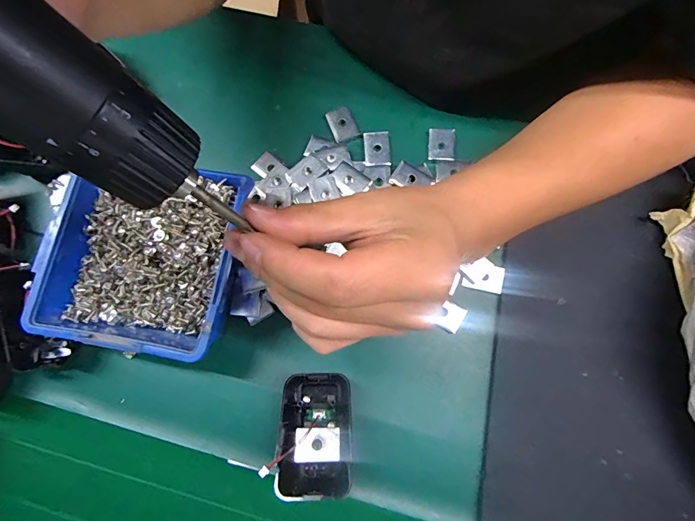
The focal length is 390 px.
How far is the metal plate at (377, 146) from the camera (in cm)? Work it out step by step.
Opposite edges: (377, 131), (377, 165)
Actual size: about 2.6 cm
Size in pixels = 165 - 131 = 34 px
Depth = focal length * actual size / size in pixels = 390 * 2.6 / 34 = 29.8 cm
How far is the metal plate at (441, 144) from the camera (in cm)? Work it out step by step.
Opposite edges: (441, 128), (441, 160)
Actual size: about 2.5 cm
Size in pixels = 160 - 128 = 32 px
Depth = focal length * actual size / size in pixels = 390 * 2.5 / 32 = 30.5 cm
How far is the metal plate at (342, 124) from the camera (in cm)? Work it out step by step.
Opposite edges: (336, 109), (349, 140)
Actual size: about 2.7 cm
Size in pixels = sqrt((349 - 336)^2 + (140 - 109)^2) = 34 px
Depth = focal length * actual size / size in pixels = 390 * 2.7 / 34 = 31.0 cm
